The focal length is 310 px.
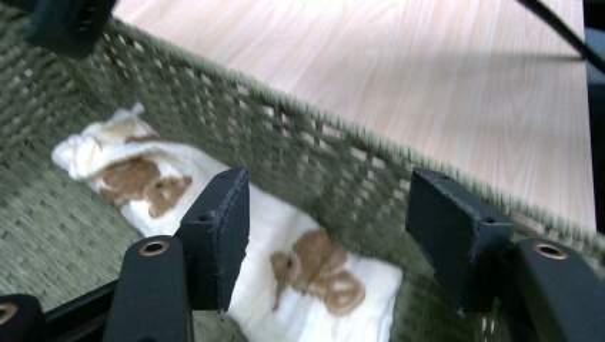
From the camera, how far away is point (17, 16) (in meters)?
0.222

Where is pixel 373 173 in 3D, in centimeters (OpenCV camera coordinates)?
(3.7, 0.1, 16.1)

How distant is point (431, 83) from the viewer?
13.21 inches

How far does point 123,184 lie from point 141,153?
28mm

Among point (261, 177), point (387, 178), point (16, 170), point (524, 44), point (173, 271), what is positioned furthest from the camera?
point (524, 44)

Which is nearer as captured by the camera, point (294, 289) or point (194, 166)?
point (294, 289)

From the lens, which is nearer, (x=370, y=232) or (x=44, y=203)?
(x=370, y=232)

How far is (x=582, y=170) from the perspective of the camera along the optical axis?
286mm

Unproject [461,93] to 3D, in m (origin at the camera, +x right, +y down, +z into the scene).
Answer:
(0.170, -0.084, 0.330)

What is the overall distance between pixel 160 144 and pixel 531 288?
9.94 inches

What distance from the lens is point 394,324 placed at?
21.0 centimetres

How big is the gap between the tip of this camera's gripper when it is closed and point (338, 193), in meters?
0.080

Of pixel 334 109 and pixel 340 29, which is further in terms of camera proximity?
pixel 340 29

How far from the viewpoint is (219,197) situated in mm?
81

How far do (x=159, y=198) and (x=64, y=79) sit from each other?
146 mm

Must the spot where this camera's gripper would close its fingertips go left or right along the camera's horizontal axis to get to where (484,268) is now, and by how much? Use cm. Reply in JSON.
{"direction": "right", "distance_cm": 3.3}

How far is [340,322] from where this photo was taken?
7.89 inches

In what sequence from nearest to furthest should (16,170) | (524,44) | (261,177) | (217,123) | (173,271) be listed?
(173,271) < (217,123) < (261,177) < (16,170) < (524,44)

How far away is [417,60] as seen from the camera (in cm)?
35.4

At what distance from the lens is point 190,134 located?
0.236m

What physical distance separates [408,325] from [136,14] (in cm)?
43.7

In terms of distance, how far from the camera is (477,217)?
7.1cm

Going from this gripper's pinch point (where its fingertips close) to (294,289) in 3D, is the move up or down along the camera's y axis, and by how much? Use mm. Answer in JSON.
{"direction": "down", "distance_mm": 74}

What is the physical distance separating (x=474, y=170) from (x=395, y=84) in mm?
119

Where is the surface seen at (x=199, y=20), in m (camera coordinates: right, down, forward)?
(-0.126, -0.184, 0.375)

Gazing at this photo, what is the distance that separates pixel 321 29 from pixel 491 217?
14.08 inches

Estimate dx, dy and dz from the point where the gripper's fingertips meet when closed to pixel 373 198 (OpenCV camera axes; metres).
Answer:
(0.031, 0.008, 0.064)
